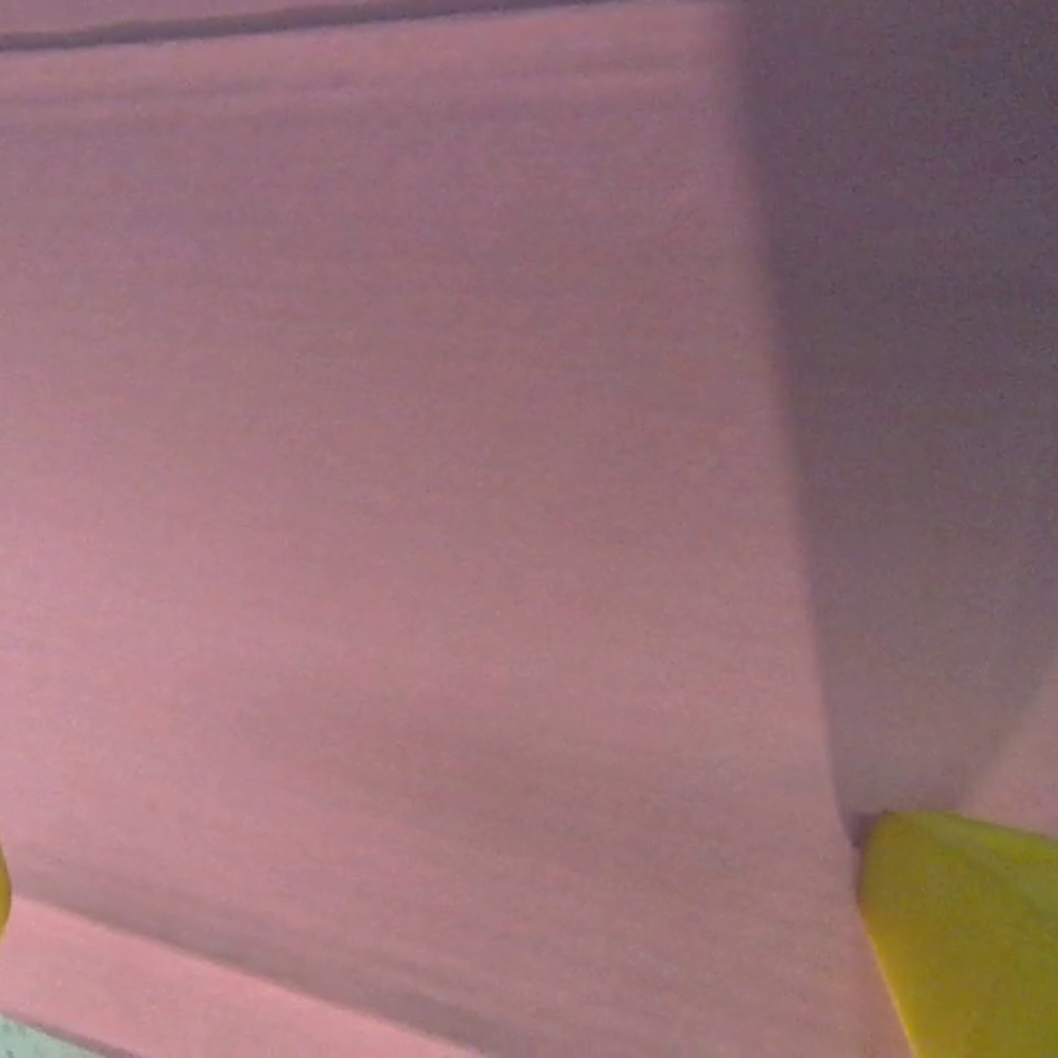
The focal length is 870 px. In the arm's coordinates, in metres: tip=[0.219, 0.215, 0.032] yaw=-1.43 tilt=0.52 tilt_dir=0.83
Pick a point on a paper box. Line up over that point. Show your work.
Paper box: pixel (285, 486)
Where the gripper would land: (488, 787)
Gap right in the picture ≈ -0.029 m
Gap up in the picture ≈ 0.039 m
Picture right, in the arm's axes = (cos(yaw), sin(yaw)) = (cos(-1.43), sin(-1.43)) = (0.140, -0.990)
Picture up, in the arm's axes = (-sin(yaw), cos(yaw)) = (0.990, 0.140)
Move = gap right · picture right + gap up · picture up = -0.029 · (0.140, -0.990) + 0.039 · (0.990, 0.140) = (0.035, 0.034) m
New position = tip + move = (0.219, 0.215) + (0.035, 0.034) = (0.254, 0.249) m
Distance to move = √(0.035² + 0.034²) = 0.049 m
Lined up before moving (within 0.02 m)? 0.049 ≥ 0.02, so no
